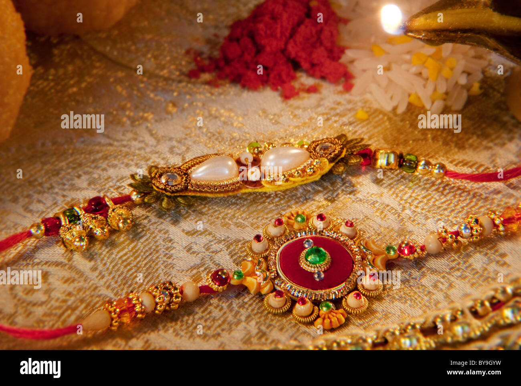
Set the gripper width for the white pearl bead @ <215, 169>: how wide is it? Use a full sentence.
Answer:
A grasp on the white pearl bead @ <215, 169> requires a jaw opening of about 0.6 centimeters.
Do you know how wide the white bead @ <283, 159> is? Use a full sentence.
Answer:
The width across the white bead @ <283, 159> works out to 0.7 centimeters.
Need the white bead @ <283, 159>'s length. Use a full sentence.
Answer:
Tip to tip, the white bead @ <283, 159> measures about 1.3 centimeters.
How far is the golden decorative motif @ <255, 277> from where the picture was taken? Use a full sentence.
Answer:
The estimated depth of the golden decorative motif @ <255, 277> from the camera is 18.1 centimeters.
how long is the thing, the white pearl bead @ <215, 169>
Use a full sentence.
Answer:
End to end, the white pearl bead @ <215, 169> spans about 1.2 centimeters.
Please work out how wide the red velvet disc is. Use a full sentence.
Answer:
Edge to edge, the red velvet disc spans 1.7 centimeters.
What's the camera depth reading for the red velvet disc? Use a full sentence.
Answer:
The z-distance from the camera to the red velvet disc is 18.0 centimeters.
